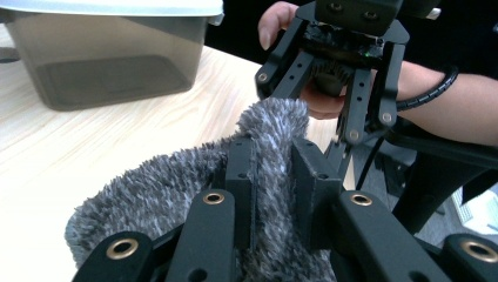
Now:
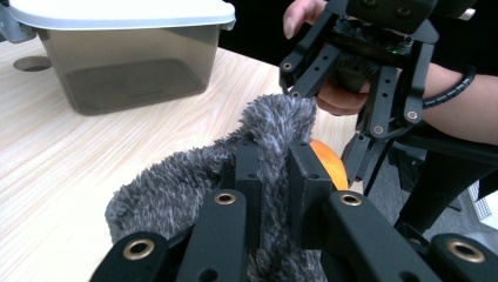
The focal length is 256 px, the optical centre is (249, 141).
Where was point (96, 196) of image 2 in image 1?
[66, 199]
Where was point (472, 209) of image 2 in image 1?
[455, 213]
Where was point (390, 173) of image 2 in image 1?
[376, 177]
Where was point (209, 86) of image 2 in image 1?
[195, 84]
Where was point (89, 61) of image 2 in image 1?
[62, 50]
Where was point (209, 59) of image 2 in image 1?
[195, 57]
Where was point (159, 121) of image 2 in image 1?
[140, 119]
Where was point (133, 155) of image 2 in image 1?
[110, 154]
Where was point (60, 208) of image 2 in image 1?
[21, 212]
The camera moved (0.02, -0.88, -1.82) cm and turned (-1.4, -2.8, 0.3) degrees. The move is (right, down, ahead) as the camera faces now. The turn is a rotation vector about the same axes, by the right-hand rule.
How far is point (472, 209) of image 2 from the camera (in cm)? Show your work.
Match in image 1: (455, 213)
Lens distortion: small
Without the rotation = (455, 213) rotated by (1.4, 2.8, -0.3) degrees = (475, 208)
Parallax in x = 475 - 472 = 3 px, too small to triangulate
Estimated depth ≈ 128.5 cm
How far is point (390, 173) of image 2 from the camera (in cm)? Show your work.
Match in image 1: (376, 177)
Lens distortion: small
Without the rotation = (376, 177) rotated by (1.4, 2.8, -0.3) degrees = (392, 171)
Parallax in x = 392 - 390 = 2 px, too small to triangulate
Estimated depth ≈ 138.0 cm
